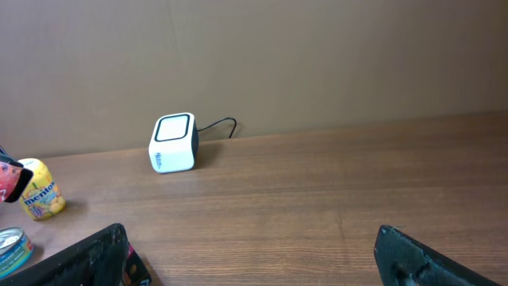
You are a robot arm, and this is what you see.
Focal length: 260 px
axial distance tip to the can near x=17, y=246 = 19 centimeters
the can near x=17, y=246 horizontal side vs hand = left
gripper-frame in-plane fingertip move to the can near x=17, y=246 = left 33 centimeters; down 21 centimeters
